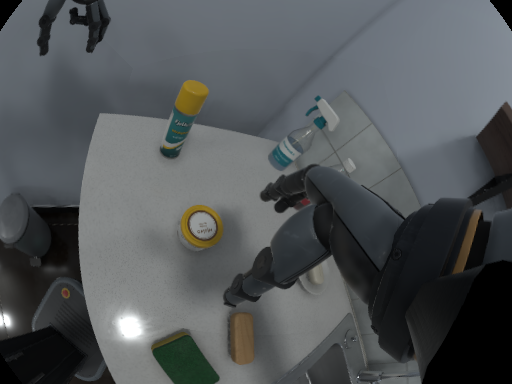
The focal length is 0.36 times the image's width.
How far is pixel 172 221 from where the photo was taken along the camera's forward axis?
0.293m

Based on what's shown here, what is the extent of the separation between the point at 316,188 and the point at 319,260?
4.1 centimetres

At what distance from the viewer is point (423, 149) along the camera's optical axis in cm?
31.4

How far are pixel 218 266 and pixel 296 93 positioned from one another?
655 mm

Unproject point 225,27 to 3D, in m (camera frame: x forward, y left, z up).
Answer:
(0.332, 0.079, 0.427)

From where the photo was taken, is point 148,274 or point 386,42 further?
point 386,42

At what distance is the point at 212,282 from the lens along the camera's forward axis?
0.279m

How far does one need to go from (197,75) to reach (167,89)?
10.2cm

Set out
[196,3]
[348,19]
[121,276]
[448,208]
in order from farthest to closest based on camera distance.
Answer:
[348,19]
[196,3]
[121,276]
[448,208]

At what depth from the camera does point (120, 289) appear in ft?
0.611

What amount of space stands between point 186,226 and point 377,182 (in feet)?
1.535

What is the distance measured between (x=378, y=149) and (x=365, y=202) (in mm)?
463

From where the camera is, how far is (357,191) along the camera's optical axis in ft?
0.252

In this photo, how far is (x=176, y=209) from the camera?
1.011 feet

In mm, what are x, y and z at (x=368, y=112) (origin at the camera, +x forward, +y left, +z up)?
(428, -329, 233)

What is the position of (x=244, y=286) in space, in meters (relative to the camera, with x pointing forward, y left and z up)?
(0.114, 0.008, -0.065)

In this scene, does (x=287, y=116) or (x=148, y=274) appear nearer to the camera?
(x=148, y=274)

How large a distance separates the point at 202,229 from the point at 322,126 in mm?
382

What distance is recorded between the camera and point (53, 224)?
23.98 inches

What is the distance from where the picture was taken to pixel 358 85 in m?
0.438

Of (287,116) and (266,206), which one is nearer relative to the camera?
(266,206)

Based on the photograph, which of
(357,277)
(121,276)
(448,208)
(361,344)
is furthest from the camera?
(361,344)

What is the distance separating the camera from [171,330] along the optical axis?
0.198m
